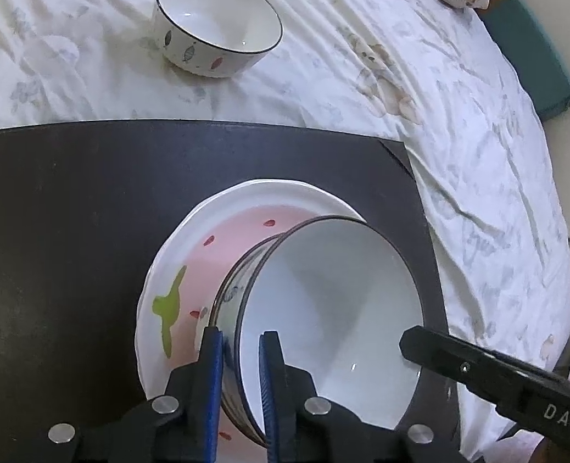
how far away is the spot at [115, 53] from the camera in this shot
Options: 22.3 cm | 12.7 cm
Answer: 22.3 cm
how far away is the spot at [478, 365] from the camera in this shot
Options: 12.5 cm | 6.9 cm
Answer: 12.5 cm
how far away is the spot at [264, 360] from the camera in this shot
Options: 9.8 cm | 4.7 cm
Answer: 9.8 cm
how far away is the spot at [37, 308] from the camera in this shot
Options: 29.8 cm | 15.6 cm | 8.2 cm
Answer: 15.6 cm
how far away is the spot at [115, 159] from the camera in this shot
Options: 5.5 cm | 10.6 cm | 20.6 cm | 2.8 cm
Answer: 20.6 cm
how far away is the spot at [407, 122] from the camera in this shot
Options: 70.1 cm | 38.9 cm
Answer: 38.9 cm
